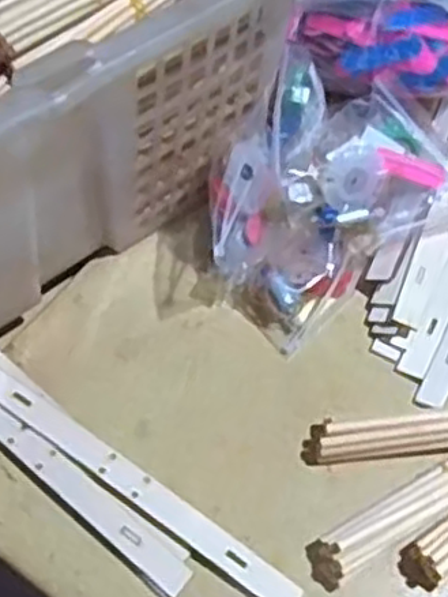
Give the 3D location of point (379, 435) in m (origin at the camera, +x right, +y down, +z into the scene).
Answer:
(0.076, 0.067, 0.416)

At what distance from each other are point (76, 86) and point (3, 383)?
6.87 inches

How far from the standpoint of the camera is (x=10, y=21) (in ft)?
1.352

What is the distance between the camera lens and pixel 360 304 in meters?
0.469

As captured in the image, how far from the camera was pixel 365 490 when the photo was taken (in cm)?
41.7

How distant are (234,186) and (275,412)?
0.120 m

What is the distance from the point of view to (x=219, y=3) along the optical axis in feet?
1.121

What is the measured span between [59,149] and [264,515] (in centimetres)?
19.9

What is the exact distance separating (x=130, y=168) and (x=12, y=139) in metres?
0.098

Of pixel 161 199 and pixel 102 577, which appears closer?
pixel 102 577

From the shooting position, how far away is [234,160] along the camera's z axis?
44.5 centimetres

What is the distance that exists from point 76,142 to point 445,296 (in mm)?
227

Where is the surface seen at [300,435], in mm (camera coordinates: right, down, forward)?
(39, 69, 430)

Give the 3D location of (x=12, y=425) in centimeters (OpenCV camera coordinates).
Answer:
(-10.4, 6.2, 41.7)

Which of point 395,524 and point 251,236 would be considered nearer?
point 395,524

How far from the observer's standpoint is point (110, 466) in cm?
40.9

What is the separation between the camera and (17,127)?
309 mm

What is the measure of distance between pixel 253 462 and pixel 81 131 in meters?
0.184

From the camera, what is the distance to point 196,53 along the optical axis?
1.230ft

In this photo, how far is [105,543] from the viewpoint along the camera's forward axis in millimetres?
394
